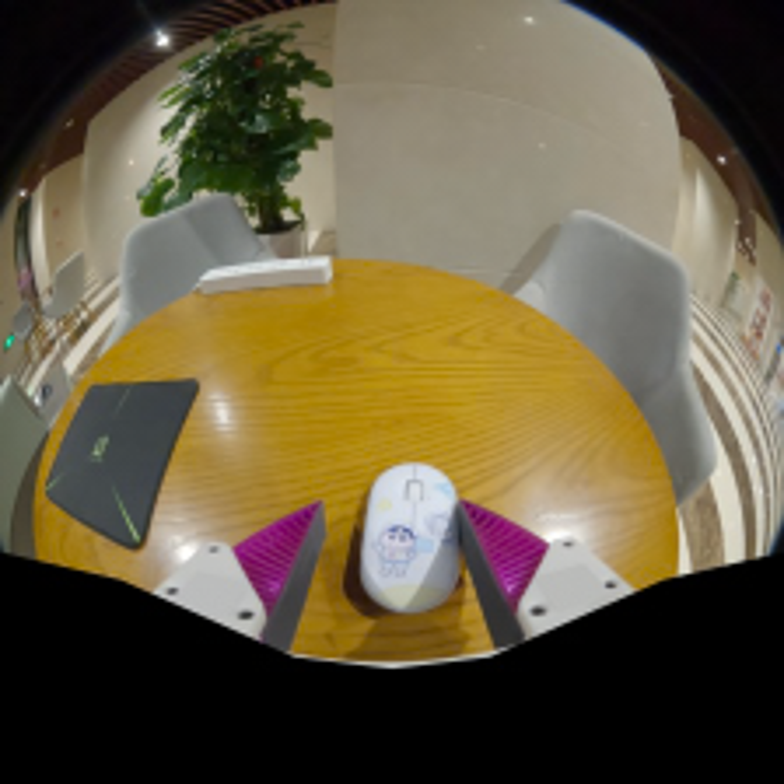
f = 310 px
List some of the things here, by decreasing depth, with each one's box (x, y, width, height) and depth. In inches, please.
grey chair: [102, 192, 174, 162]; 30.3 in
white rectangular box: [196, 256, 136, 38]; 16.9 in

